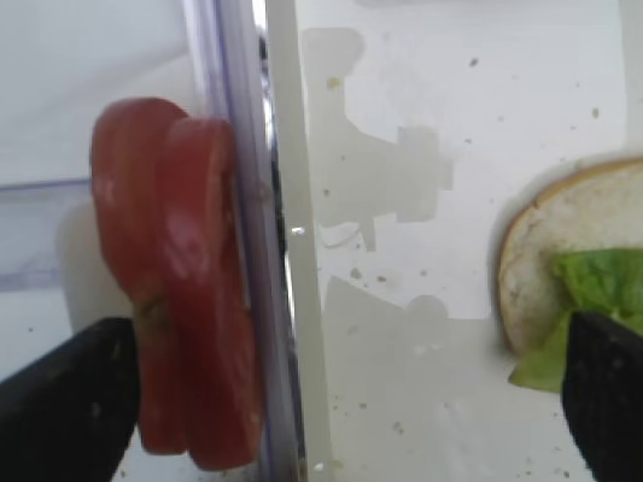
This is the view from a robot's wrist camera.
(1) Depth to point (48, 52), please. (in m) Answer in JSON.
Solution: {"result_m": 0.179}
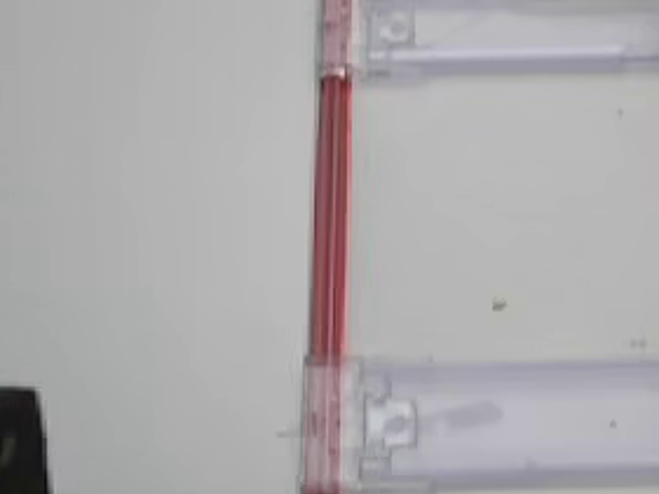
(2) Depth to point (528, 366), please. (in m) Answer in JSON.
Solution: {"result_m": 0.331}
